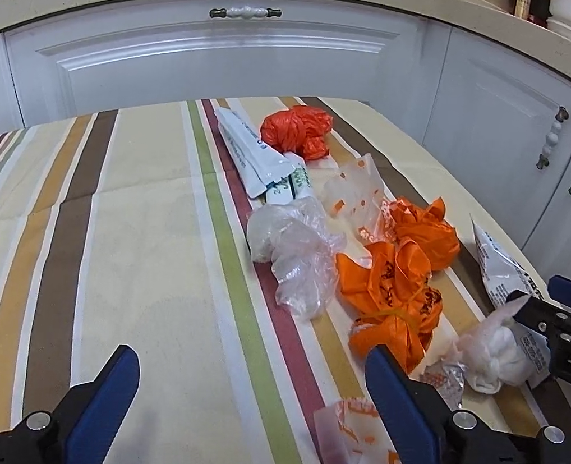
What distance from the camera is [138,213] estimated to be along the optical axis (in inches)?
9.88

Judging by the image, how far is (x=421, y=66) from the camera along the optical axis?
69.3 cm

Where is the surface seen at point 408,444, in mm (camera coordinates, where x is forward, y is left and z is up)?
(77, -35, -56)

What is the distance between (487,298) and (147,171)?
0.301 m

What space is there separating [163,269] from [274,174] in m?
0.118

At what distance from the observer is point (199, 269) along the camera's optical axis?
215 mm

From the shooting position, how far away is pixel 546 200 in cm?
48.7

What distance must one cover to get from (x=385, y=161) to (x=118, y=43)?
1.439 ft

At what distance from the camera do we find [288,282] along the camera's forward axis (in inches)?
7.46

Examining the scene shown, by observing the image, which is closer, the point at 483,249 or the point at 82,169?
the point at 483,249

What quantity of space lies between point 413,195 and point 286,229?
17.0 cm

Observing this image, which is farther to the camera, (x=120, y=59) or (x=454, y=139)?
(x=454, y=139)

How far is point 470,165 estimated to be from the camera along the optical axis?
0.651 metres

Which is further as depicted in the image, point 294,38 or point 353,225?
point 294,38

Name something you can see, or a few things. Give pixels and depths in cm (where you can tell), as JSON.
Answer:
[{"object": "white tissue wad", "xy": [494, 353], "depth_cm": 14.9}, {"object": "clear plastic bag", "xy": [298, 252]}]

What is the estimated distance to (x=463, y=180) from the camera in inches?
26.69

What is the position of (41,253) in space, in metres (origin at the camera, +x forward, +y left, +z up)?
(0.208, 0.178, -0.013)

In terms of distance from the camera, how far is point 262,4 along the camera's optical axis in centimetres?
49.1
